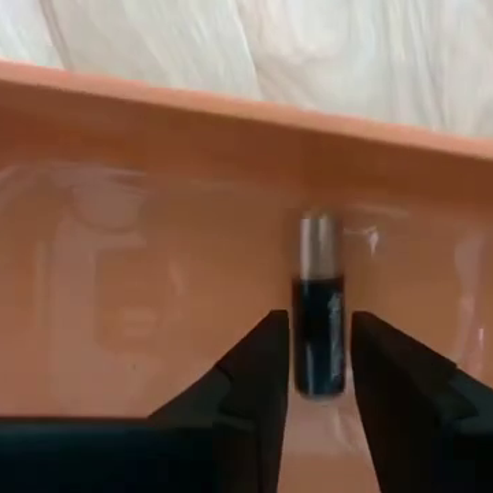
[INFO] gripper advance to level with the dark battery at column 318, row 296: 10 millimeters
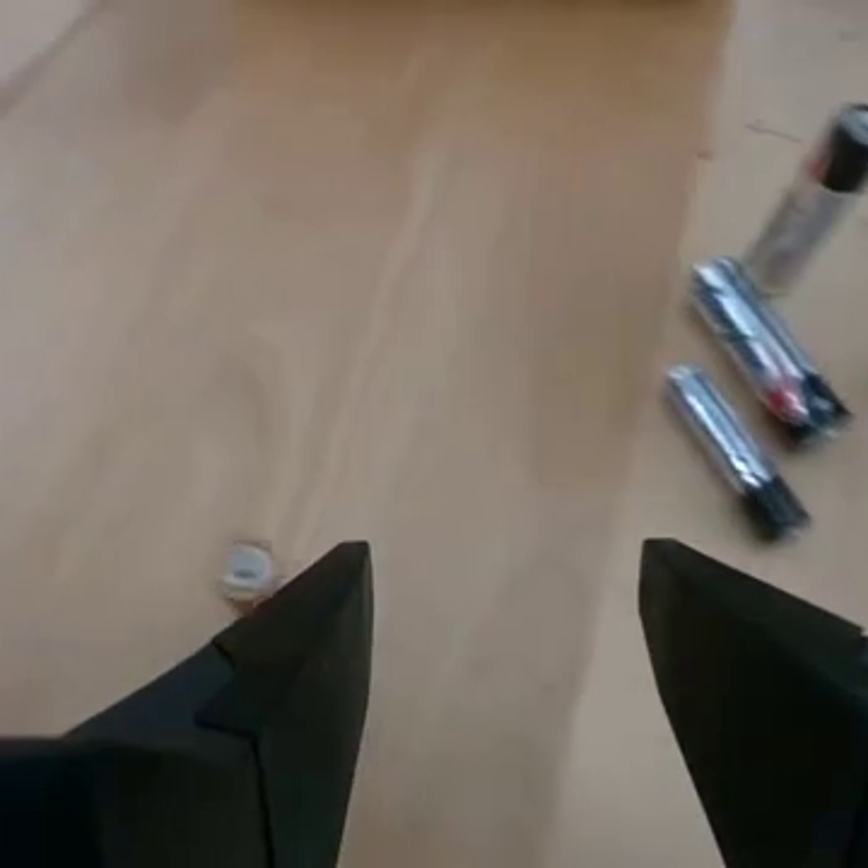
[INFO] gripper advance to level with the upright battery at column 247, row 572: 41 millimeters
